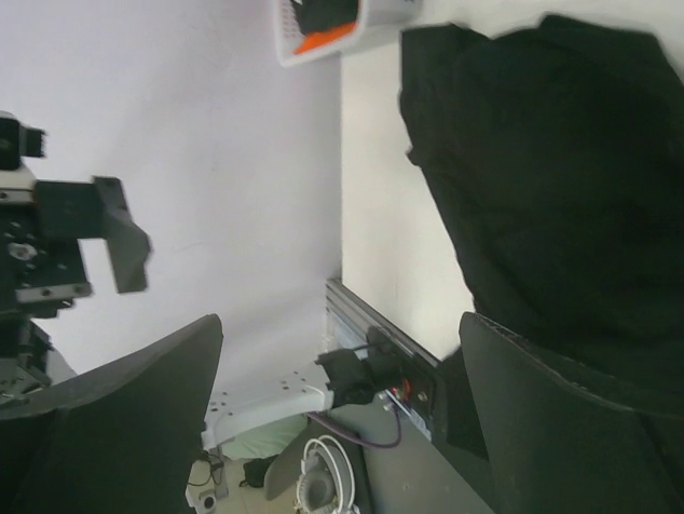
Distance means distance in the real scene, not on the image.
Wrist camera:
direct distance the spot at pixel (179, 265)–the spot at pixel (70, 184):
51.5 centimetres
direct distance the spot at pixel (317, 467)–the spot at pixel (366, 163):
76.5 centimetres
direct distance the spot at pixel (394, 410)–the spot at pixel (43, 54):
81.3 centimetres
the spot at pixel (394, 410) depth value:
77.1 centimetres
the spot at pixel (70, 184) distance from lens:
32.8 centimetres
